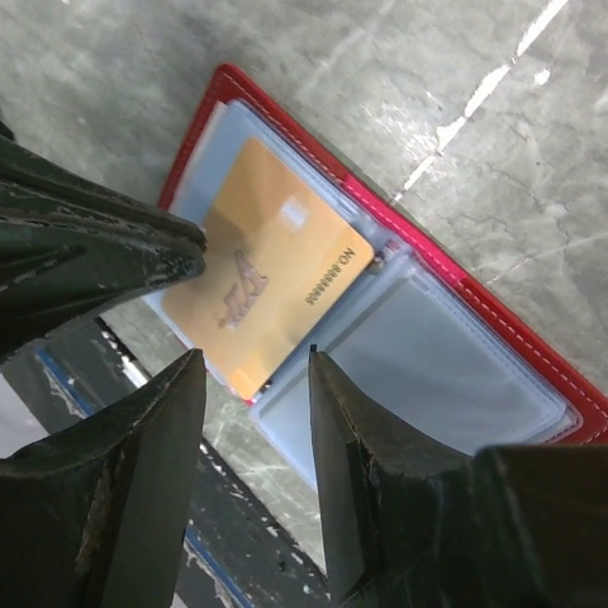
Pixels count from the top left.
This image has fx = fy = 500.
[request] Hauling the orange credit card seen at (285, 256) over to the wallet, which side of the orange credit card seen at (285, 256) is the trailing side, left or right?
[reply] left
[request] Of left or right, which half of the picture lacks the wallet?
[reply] left
